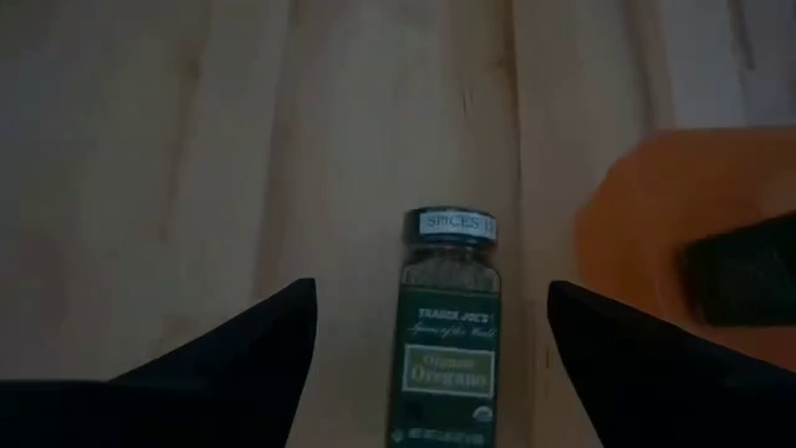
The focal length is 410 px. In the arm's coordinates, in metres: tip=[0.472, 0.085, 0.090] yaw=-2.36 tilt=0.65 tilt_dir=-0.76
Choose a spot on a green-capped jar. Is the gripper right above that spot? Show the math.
Green-capped jar: at (457, 243)
Going straight down, the gripper lands at: (426, 318)
Error right in the image ≈ 0.011 m
Error up in the image ≈ 0.028 m
Image right, in the arm's axes = (cos(yaw), sin(yaw)) = (cos(-2.36), sin(-2.36)) = (-0.710, -0.704)
Image up, in the arm's axes = (-sin(yaw), cos(yaw)) = (0.704, -0.710)
Move = error right × image right + error up × image up = 0.011 × (-0.710, -0.704) + 0.028 × (0.704, -0.710) = (0.012, -0.028) m
New position = tip + move = (0.472, 0.085) + (0.012, -0.028) = (0.484, 0.057) m
Distance to move = √(0.012² + (-0.028)²) = 0.030 m
Lined up (within 0.02 m)? 0.030 ≥ 0.02, so no
